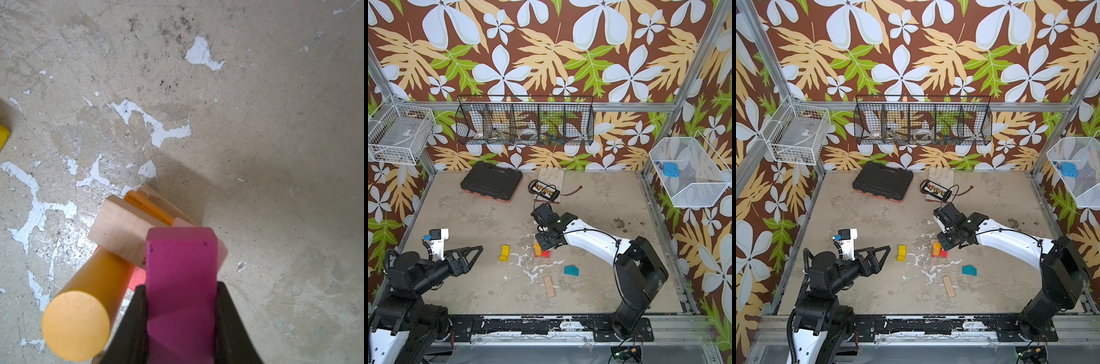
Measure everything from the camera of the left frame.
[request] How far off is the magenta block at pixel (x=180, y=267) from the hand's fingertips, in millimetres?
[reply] 23 millimetres.
